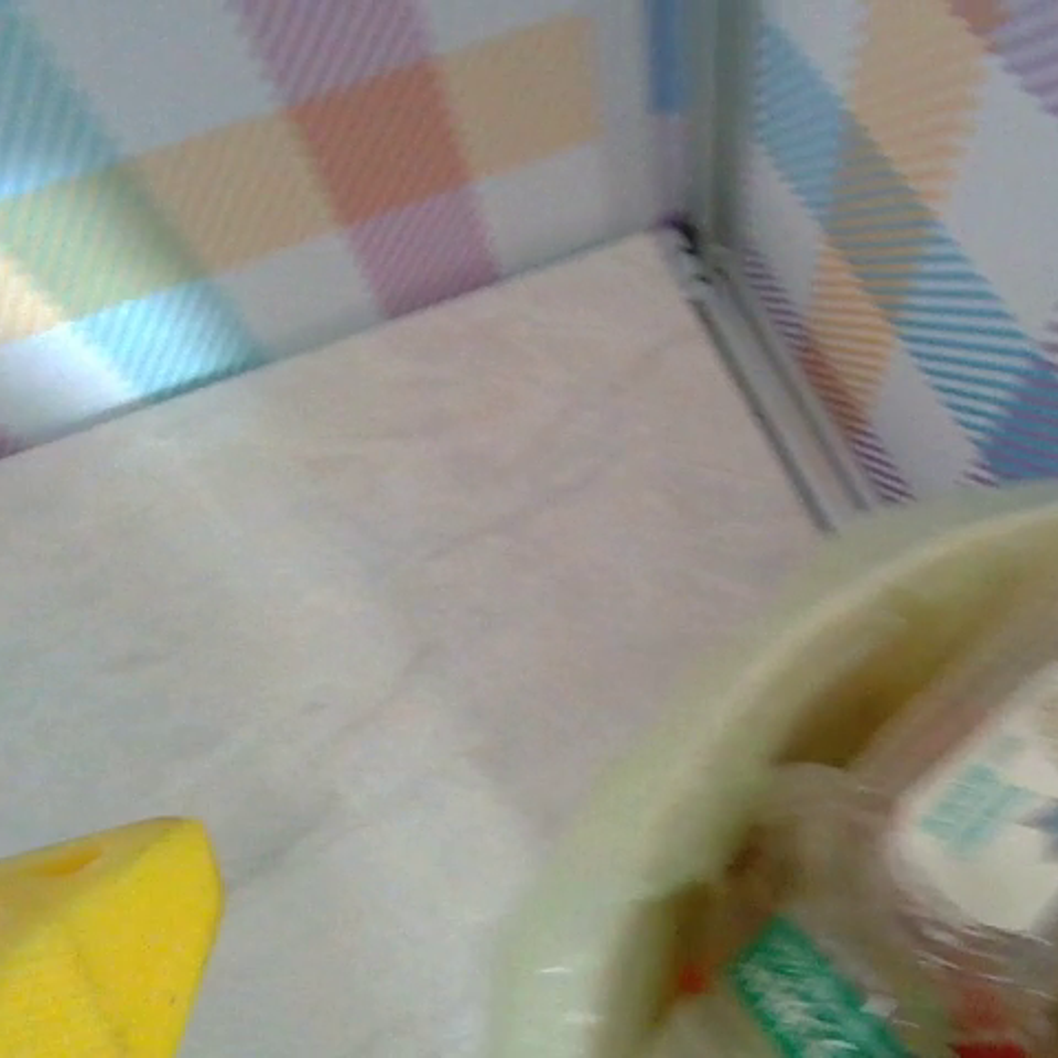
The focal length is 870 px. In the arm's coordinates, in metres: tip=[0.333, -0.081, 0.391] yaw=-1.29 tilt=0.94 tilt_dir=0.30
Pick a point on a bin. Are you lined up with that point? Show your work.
Bin: at (900, 589)
Where the gripper would land, going straight down: (659, 914)
Error right in the picture ≈ 0.056 m
Error up in the picture ≈ 0.068 m
Picture right, in the arm's axes = (cos(yaw), sin(yaw)) = (cos(-1.29), sin(-1.29)) = (0.277, -0.961)
Picture up, in the arm's axes = (-sin(yaw), cos(yaw)) = (0.961, 0.277)
Move = error right · picture right + error up · picture up = 0.056 · (0.277, -0.961) + 0.068 · (0.961, 0.277) = (0.081, -0.035) m
Target = tip + move = (0.333, -0.081) + (0.081, -0.035) = (0.414, -0.116) m
Distance to move = √(0.081² + (-0.035)²) = 0.088 m
Lined up (within 0.02 m)? 0.088 ≥ 0.02, so no
